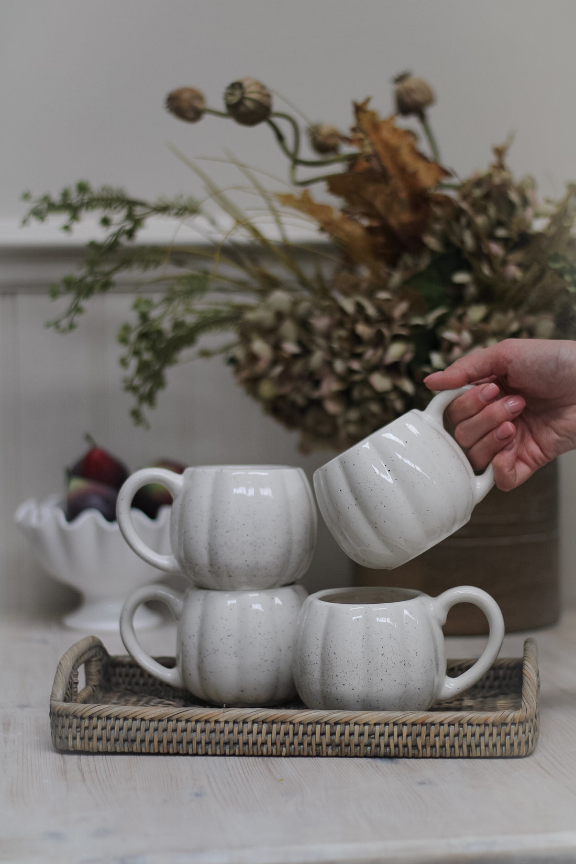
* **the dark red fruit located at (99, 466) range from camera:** 112.3 cm
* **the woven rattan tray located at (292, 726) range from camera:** 71.7 cm
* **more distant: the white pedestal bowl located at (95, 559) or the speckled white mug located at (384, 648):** the white pedestal bowl
